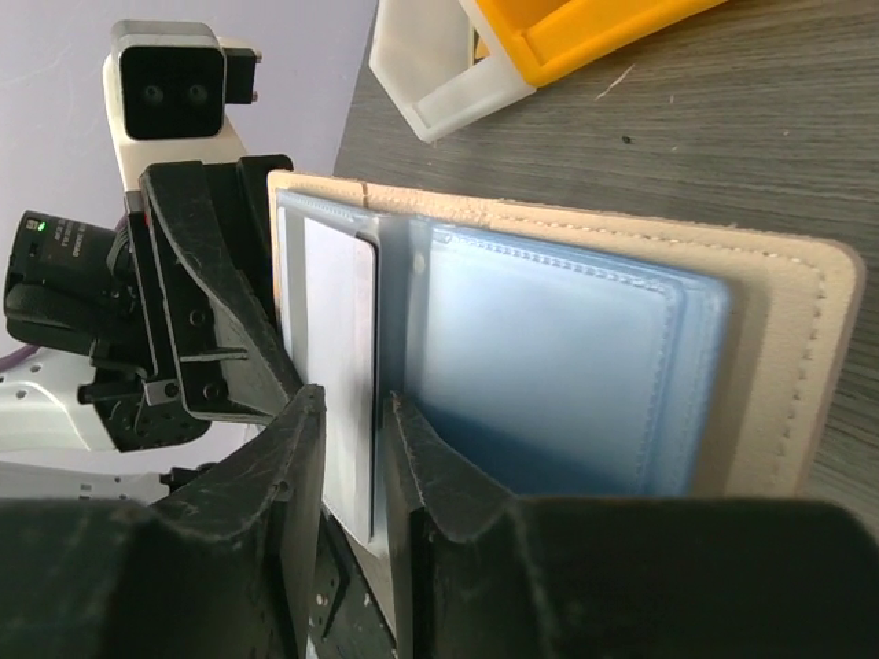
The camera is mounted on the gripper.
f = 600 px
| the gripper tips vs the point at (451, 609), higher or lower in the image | higher |
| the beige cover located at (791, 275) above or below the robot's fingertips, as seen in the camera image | above |
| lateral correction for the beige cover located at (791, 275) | right |
